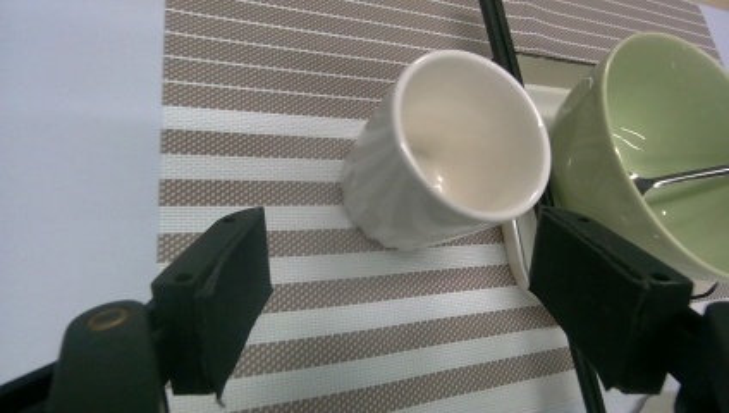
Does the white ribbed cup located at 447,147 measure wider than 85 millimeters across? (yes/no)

no

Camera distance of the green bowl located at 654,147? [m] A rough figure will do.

approximately 0.22 meters

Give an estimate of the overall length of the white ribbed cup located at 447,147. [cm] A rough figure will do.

approximately 8 centimeters

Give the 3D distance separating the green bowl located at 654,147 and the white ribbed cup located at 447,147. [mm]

approximately 144 millimeters

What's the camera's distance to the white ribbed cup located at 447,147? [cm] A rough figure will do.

approximately 18 centimeters

